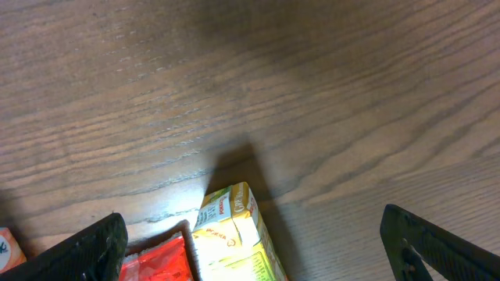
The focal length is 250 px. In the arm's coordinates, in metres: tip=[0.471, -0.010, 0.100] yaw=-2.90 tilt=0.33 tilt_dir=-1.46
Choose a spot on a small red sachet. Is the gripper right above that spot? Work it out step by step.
Small red sachet: at (160, 264)
Spot straight below the gripper: (241, 170)
Offset right in the picture ≈ -0.061 m
Offset up in the picture ≈ -0.068 m
Picture right, in the arm's axes = (cos(yaw), sin(yaw)) = (cos(-2.90), sin(-2.90)) = (-0.971, -0.239)
Picture up, in the arm's axes = (-sin(yaw), cos(yaw)) = (0.239, -0.971)
Move = offset right × picture right + offset up × picture up = -0.061 × (-0.971, -0.239) + (-0.068) × (0.239, -0.971) = (0.043, 0.081) m
Goal = tip + move = (0.471, -0.010) + (0.043, 0.081) = (0.514, 0.071) m
Length of the move = √(0.043² + 0.081²) = 0.092 m
Lined up (within 0.02 m)? 0.092 ≥ 0.02, so no
